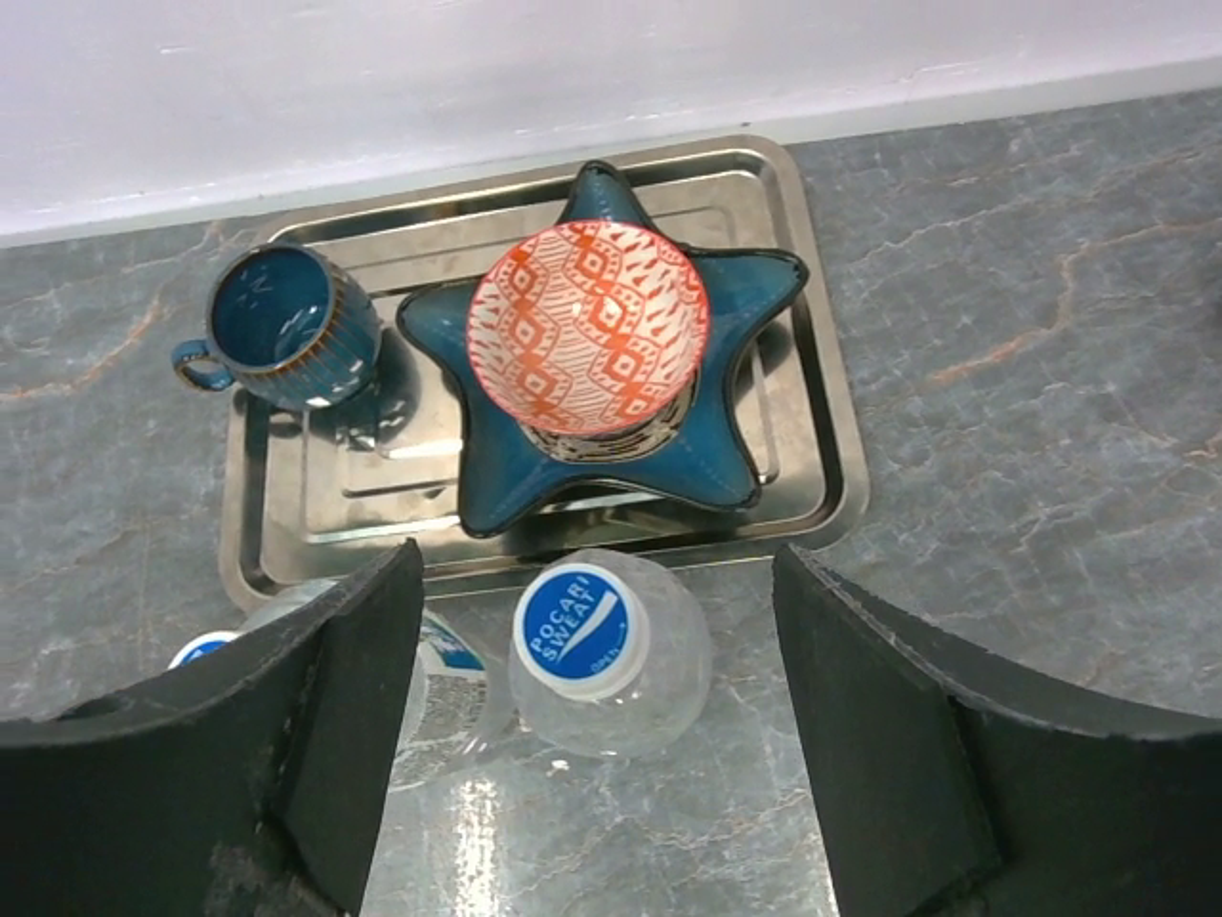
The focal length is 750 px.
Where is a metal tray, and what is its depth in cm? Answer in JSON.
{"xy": [329, 488], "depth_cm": 42.3}
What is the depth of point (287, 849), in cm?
8.8
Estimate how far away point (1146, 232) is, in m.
0.409
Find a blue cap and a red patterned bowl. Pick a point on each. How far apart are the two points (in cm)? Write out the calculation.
Blue cap: pixel (579, 621), depth ~ 17.1 cm
Red patterned bowl: pixel (587, 325), depth ~ 41.0 cm
Difference in the image plane ~ 11.1 cm
Depth difference = 41.0 - 17.1 = 23.9 cm
Total distance = sqrt(difference in the image plane**2 + depth difference**2) = sqrt(11.1**2 + 23.9**2) = 26.4 cm
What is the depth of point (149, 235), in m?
0.505
